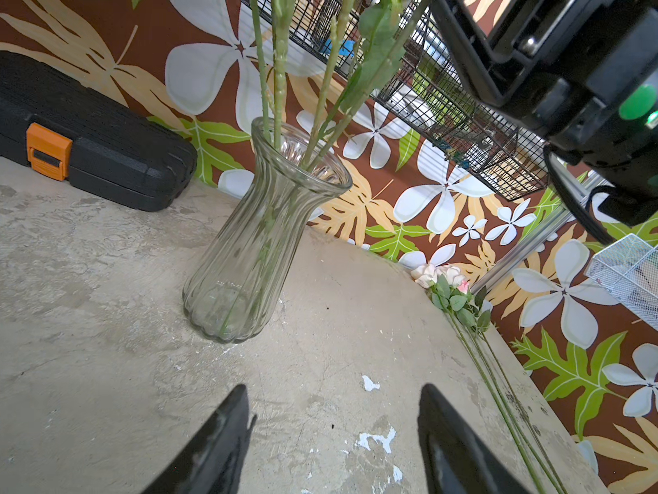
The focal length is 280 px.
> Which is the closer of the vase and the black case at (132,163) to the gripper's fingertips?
vase
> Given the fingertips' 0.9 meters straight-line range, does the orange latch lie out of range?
nope
